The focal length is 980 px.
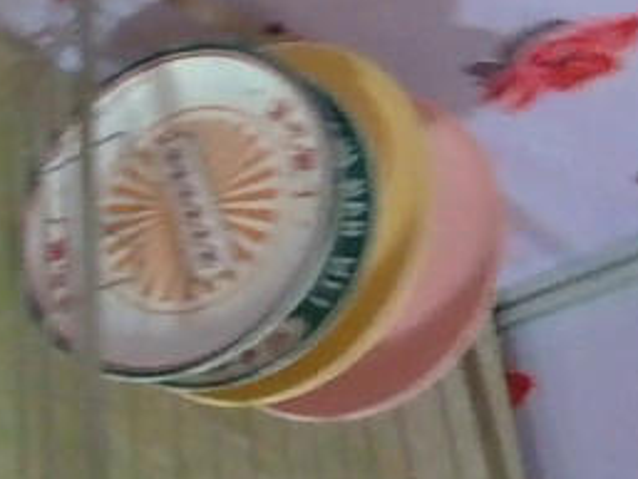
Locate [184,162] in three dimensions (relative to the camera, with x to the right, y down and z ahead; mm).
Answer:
(-70, -40, 500)

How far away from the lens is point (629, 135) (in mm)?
758

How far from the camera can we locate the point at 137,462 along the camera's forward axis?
1.748ft

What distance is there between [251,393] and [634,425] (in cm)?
51.2

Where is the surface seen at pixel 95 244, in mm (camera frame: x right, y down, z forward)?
(-114, 3, 486)

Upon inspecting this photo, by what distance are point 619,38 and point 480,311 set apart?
9.63 inches

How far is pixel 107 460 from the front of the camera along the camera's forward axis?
20.15 inches

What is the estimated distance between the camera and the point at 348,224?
18.90 inches

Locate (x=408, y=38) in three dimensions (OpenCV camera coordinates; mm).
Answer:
(56, -130, 633)

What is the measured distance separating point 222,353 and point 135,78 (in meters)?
0.170

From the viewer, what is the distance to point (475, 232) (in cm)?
53.8

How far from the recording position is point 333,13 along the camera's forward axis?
23.73 inches

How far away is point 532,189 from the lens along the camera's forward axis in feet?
2.657

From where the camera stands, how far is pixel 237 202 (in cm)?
48.0

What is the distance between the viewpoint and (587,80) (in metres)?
0.694

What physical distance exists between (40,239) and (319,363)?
0.535 ft

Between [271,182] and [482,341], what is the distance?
47.5 centimetres

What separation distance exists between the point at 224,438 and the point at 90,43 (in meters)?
0.253
